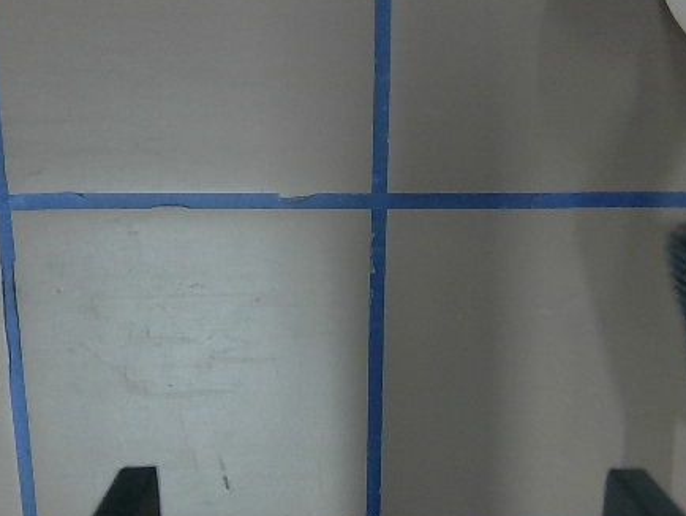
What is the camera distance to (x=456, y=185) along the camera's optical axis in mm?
468

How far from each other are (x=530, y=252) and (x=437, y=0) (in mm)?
166

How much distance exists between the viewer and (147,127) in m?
0.455

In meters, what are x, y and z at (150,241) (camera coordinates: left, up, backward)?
(0.122, 0.010, -0.462)

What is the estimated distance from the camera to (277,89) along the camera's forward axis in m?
0.456

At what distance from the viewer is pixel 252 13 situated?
0.452 meters

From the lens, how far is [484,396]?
1.576 feet

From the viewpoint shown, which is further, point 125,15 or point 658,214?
point 658,214

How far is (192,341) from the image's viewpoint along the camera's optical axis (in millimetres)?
469

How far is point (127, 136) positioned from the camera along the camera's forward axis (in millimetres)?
455

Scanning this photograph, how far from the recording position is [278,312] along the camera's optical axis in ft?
1.542

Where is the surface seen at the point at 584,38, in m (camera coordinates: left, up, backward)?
(-0.148, 0.134, -0.463)

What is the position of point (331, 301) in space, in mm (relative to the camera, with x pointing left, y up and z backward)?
(8, -28, -471)

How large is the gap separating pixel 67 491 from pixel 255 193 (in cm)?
23.4

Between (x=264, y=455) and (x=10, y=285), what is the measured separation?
0.197m

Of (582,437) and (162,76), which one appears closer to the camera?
(162,76)

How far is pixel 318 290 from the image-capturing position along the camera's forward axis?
470mm

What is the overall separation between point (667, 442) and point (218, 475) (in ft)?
0.987

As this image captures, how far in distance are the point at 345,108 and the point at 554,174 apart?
138 millimetres

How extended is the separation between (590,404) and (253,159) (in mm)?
272
